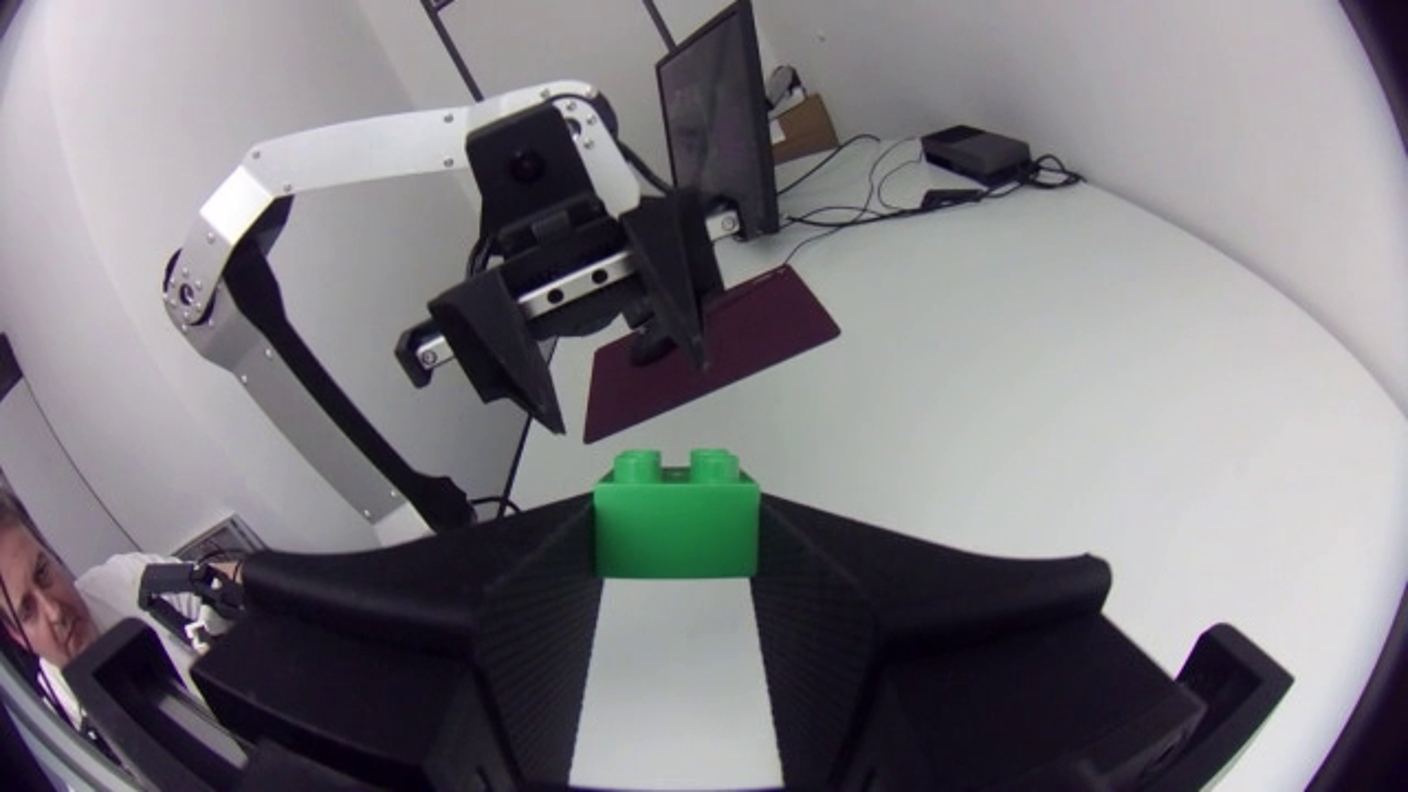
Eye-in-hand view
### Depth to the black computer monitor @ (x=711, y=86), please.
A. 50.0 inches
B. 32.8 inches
B. 32.8 inches

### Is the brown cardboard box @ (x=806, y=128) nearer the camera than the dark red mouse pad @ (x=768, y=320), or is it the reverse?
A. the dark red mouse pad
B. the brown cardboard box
A. the dark red mouse pad

